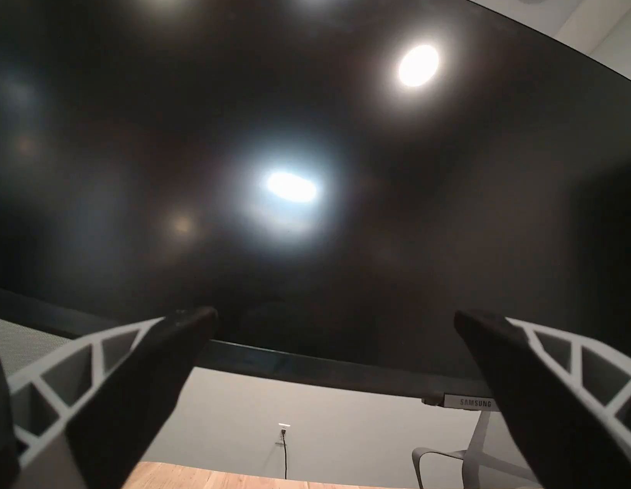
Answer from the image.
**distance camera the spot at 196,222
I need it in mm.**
approx. 210 mm

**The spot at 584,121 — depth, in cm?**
approx. 31.0 cm

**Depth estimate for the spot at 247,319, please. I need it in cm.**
approx. 20.2 cm

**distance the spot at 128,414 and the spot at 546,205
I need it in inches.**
approx. 11.8 in

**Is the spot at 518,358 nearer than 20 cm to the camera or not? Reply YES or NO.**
YES

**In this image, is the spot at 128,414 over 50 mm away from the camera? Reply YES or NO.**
YES

